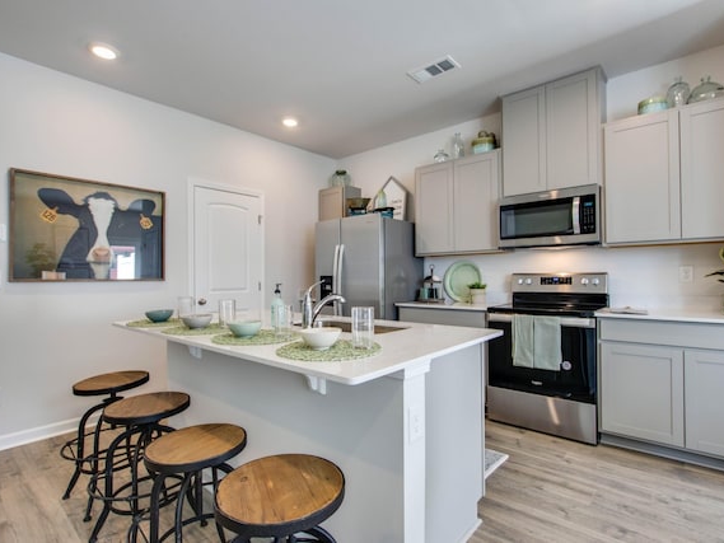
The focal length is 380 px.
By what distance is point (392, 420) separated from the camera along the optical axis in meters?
1.23

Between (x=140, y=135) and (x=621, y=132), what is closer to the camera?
(x=621, y=132)

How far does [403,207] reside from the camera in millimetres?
4207

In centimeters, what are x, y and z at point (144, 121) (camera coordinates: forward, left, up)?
(339, 191, 132)

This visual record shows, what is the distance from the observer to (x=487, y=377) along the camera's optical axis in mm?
3049

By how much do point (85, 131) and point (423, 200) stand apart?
9.72 feet

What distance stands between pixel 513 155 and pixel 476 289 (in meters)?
1.25

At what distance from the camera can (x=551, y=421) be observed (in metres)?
2.72

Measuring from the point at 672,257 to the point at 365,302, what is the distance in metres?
2.50

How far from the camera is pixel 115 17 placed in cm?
230

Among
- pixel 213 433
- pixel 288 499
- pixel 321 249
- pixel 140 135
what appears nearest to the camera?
pixel 288 499

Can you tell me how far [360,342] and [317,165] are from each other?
3.91 m

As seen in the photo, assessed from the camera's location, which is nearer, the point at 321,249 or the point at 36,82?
the point at 36,82

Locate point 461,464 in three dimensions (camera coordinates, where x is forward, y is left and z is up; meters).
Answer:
(1.64, -0.44, -0.85)

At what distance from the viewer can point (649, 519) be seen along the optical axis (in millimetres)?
1753

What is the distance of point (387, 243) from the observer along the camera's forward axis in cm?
366

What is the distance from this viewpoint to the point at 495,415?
3014mm

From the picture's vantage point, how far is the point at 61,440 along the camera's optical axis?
2.82m

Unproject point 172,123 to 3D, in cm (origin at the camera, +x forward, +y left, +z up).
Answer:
(356, 176, 137)

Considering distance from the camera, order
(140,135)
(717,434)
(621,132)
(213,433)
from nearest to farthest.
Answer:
(213,433) → (717,434) → (621,132) → (140,135)

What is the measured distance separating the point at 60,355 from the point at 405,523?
3.00 meters

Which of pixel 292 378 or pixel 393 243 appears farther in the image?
pixel 393 243

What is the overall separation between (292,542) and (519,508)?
1.29 m
